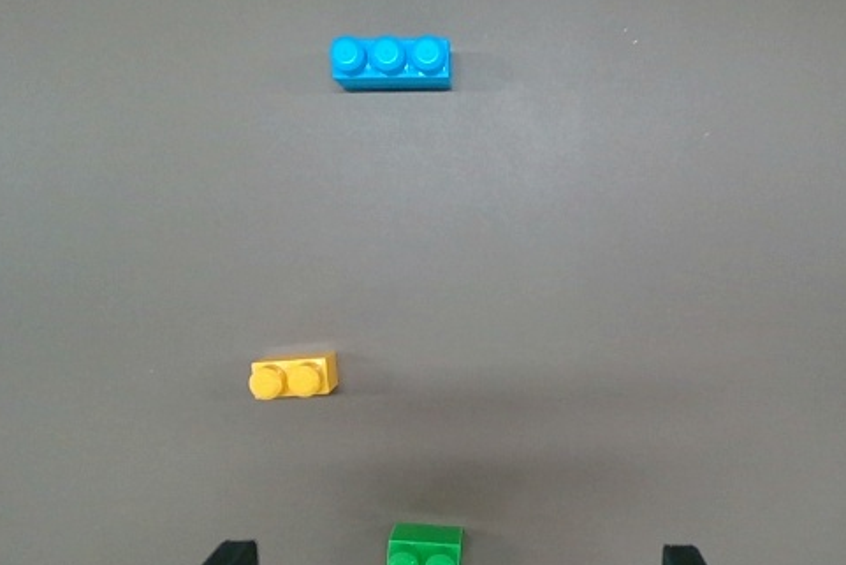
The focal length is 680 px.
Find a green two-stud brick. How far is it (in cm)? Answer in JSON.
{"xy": [426, 550], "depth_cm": 58.8}
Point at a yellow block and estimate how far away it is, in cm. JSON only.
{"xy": [294, 379], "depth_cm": 55.6}
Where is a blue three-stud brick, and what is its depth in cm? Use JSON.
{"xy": [393, 60], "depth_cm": 54.3}
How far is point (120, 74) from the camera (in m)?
0.577
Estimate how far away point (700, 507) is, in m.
0.632
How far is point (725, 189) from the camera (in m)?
0.602
